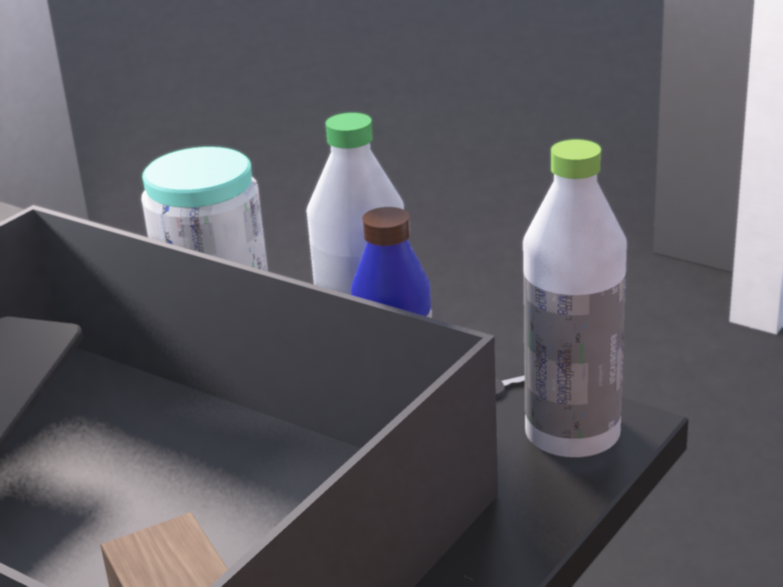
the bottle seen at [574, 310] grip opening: 0.06 m
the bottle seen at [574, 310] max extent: 0.21 m
